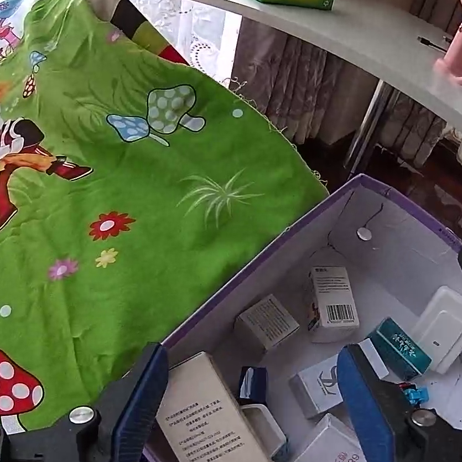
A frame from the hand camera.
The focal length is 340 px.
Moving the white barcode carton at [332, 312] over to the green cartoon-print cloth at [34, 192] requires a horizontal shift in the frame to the left.
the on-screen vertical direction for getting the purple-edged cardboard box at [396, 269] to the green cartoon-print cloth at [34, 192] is up
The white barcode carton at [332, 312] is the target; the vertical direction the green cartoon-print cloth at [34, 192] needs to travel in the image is down.
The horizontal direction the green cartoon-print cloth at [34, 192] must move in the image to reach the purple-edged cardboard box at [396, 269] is right.
